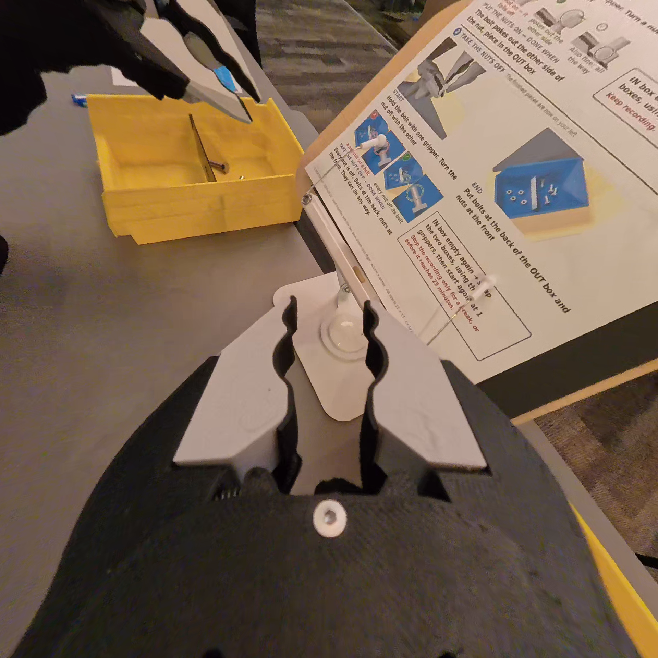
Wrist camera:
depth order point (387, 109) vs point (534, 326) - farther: point (387, 109)
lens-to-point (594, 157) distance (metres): 0.190
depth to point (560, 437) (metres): 1.216
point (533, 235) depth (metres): 0.203
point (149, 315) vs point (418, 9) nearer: point (149, 315)
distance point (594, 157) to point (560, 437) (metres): 1.453
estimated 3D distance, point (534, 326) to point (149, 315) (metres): 0.433
